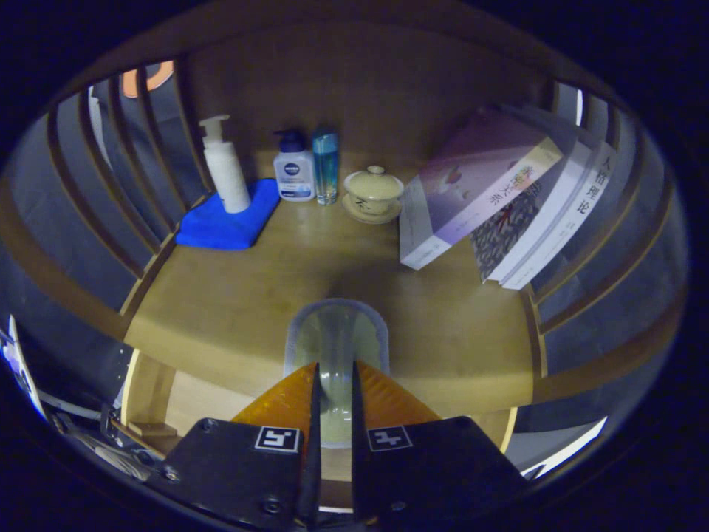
<question>Which is further off, the point at (474, 390) or the point at (266, 97)?</question>
<answer>point at (266, 97)</answer>
<question>Compute the depth of the point at (289, 186) in camera coordinates. Use cm.</question>
<answer>33.7</answer>
<question>In this picture, how far from the camera is the point at (329, 159), in cm?</question>
<answer>28.8</answer>
<question>Is the point at (532, 275) at a shallower depth than the point at (399, 392)?</question>
<answer>No.</answer>
<question>The point at (158, 364) is how far from the camera, in cm?</question>
<answer>21.8</answer>
<question>Let me check the distance from the point at (329, 159) to the point at (289, 186). Use cm.</question>
<answer>8.5</answer>
